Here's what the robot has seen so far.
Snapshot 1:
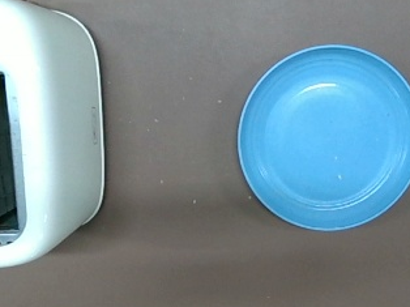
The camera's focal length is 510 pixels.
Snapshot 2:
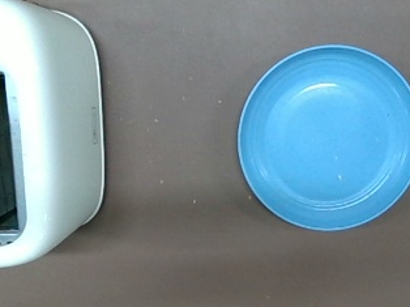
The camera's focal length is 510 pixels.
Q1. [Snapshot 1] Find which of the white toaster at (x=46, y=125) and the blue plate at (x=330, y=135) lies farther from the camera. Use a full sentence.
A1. Measured from the camera, the farther of the white toaster at (x=46, y=125) and the blue plate at (x=330, y=135) is the blue plate.

